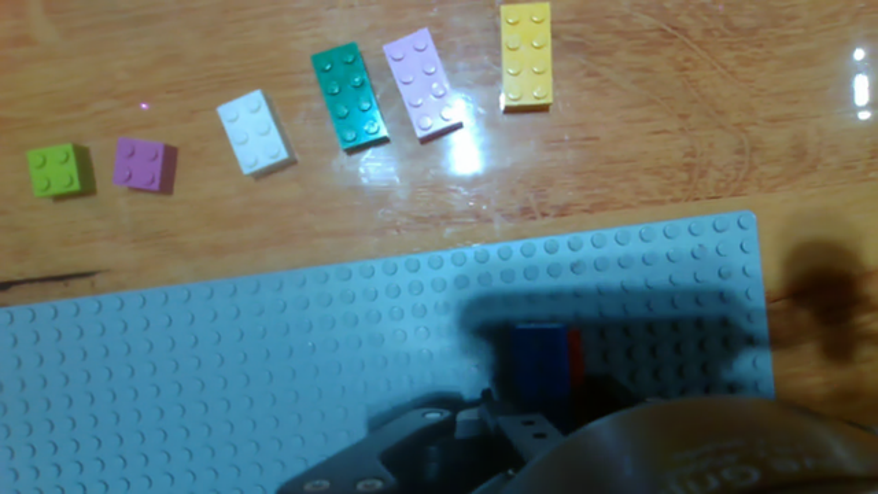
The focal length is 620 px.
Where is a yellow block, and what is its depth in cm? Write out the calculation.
Location: (523, 98)
Edge pixels: (502, 56), (550, 56)
Span in the image = 550 - 502 = 48 px
True span: about 1.6 cm
Distance from the camera = focal length * true span / span in the image = 620 * 1.6 / 48 = 20.7 cm
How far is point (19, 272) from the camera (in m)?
0.222
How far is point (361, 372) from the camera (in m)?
0.215
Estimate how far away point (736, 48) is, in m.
0.210
